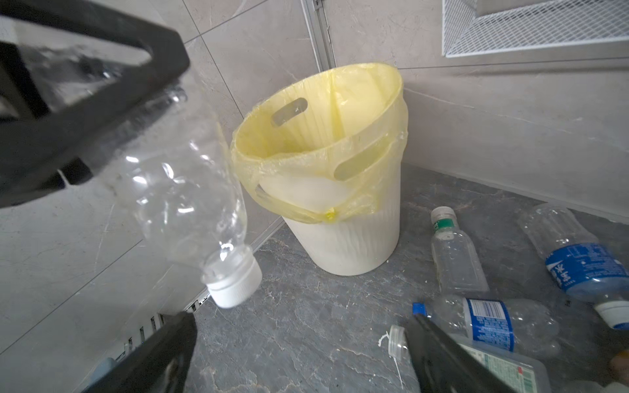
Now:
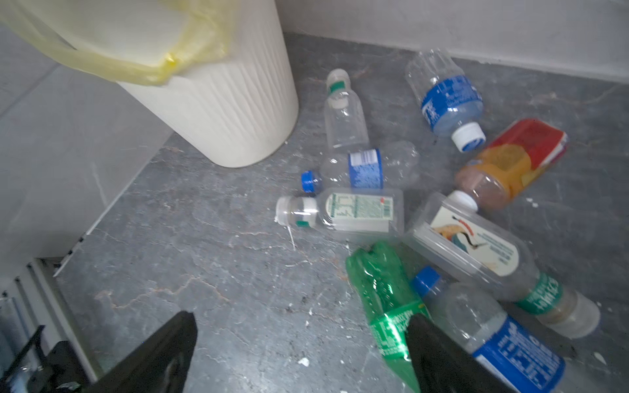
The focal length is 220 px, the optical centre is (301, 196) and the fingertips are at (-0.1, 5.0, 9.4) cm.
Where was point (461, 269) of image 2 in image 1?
out of view
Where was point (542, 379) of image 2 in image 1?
out of view
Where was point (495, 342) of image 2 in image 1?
out of view
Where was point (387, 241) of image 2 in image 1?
out of view
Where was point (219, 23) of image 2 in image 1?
[376, 195]
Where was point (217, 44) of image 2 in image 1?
[370, 207]
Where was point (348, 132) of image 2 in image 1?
[465, 277]
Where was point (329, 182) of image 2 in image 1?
[447, 325]
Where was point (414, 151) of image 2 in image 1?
[551, 318]
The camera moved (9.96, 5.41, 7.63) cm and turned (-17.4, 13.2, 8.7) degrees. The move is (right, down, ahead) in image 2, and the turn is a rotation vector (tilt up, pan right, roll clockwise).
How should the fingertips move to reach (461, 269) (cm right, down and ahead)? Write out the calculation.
Same point in image 1: out of view, so can't triangulate
Depth ~ 22.0 cm
Right of the camera ~ 16.1 cm
Down from the camera ~ 6.8 cm
From the fingertips = (right, down, depth) - fingertips = (16.1, 6.8, 22.0) - (-0.1, 5.0, 9.4) = (16.2, 1.8, 12.6) cm
Between the fingers? no
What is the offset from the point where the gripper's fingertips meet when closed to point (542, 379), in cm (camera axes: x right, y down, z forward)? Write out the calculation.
Same point in image 1: out of view, so can't triangulate
Depth ~ 16.9 cm
Right of the camera ~ 18.6 cm
Down from the camera ~ 13.1 cm
From the fingertips = (right, down, depth) - fingertips = (18.6, 13.1, 16.9) - (-0.1, 5.0, 9.4) = (18.7, 8.1, 7.5) cm
Between the fingers? no
